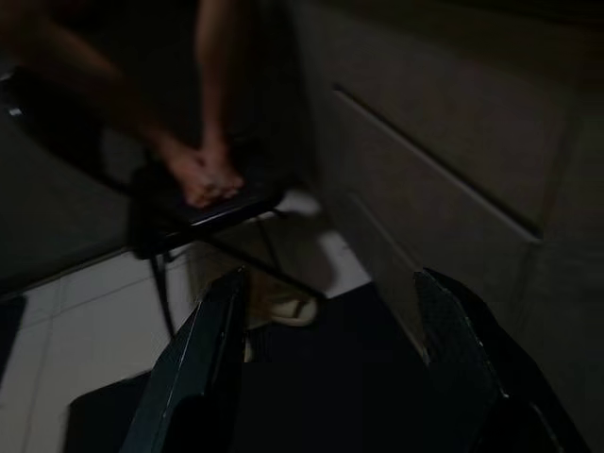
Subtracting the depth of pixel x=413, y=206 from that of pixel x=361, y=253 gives 417 mm.
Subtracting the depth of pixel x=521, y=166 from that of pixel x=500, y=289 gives 102 mm.
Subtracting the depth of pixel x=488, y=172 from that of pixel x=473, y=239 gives 70 mm.
